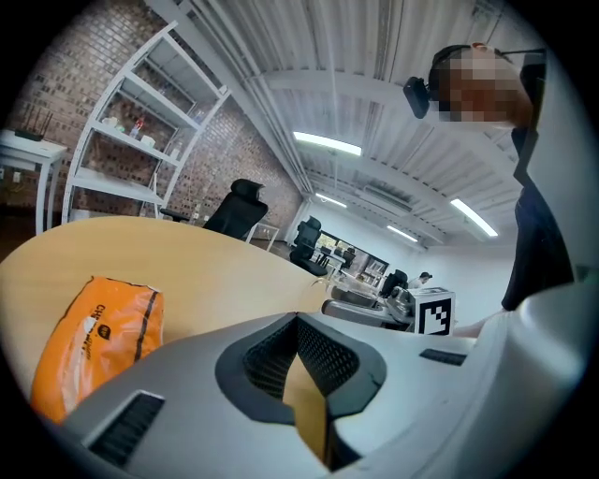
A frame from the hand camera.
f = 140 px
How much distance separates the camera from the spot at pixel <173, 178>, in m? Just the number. 1.10
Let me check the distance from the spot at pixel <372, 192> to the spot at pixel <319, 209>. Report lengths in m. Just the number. 2.37
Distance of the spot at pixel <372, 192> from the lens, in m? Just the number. 3.43
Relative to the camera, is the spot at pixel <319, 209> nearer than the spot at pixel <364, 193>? No.
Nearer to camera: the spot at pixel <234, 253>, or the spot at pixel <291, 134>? spot at pixel <234, 253>
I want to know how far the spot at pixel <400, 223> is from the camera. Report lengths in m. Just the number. 4.27
